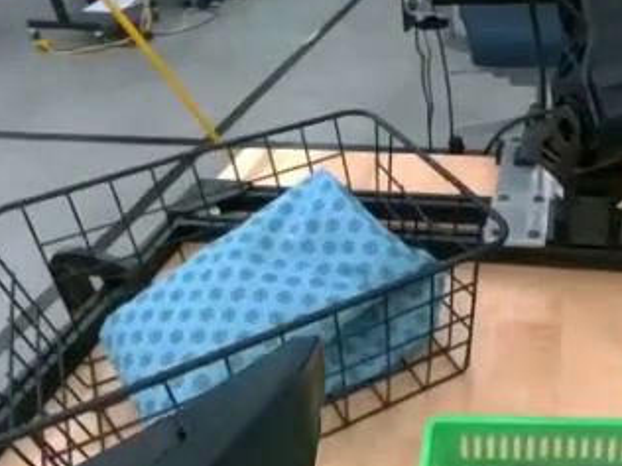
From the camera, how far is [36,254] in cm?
240.8

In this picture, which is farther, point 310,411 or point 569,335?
point 569,335

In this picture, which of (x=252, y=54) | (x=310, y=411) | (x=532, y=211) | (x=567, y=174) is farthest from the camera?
(x=252, y=54)

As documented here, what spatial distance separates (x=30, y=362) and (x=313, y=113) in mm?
2578

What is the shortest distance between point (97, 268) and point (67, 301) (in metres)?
0.041

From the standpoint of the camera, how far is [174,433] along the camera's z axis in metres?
0.073

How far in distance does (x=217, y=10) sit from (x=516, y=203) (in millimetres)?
4527

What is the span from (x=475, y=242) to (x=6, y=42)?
488.3 centimetres

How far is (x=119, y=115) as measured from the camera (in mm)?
3347

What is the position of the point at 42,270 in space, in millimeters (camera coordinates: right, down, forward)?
(-880, 127, 2314)

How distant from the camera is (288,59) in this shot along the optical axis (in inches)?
143.05

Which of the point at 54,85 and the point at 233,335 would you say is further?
the point at 54,85

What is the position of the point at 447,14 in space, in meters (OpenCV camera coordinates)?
(0.200, -0.319, 0.913)

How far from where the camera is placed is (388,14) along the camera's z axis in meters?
4.111

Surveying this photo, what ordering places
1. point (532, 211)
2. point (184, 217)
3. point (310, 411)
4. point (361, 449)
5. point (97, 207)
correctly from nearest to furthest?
1. point (310, 411)
2. point (361, 449)
3. point (532, 211)
4. point (184, 217)
5. point (97, 207)

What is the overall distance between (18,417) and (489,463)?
320 mm

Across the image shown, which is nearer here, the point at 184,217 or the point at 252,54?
the point at 184,217

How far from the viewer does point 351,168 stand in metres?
0.676

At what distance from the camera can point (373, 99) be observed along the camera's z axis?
3010 mm

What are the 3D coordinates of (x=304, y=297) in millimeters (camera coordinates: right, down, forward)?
(-3, 41, 410)

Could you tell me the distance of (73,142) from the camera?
3.172 meters

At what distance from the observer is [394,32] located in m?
3.791

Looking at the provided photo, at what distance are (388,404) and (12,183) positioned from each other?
282.7 centimetres
